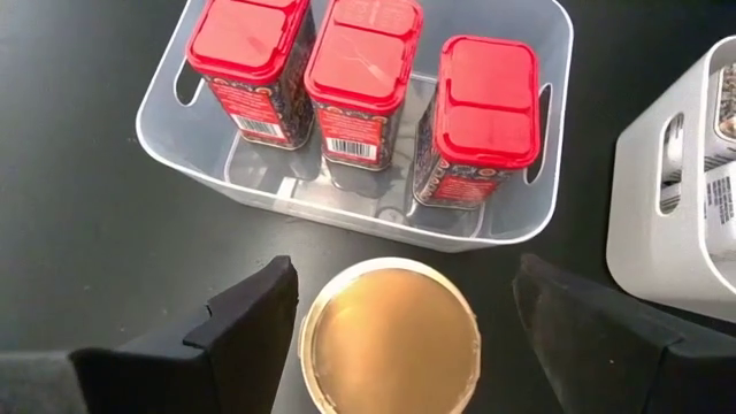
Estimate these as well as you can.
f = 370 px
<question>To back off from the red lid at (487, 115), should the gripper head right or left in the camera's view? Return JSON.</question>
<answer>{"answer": "left"}</answer>
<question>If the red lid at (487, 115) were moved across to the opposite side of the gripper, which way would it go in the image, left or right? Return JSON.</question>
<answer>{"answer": "left"}</answer>
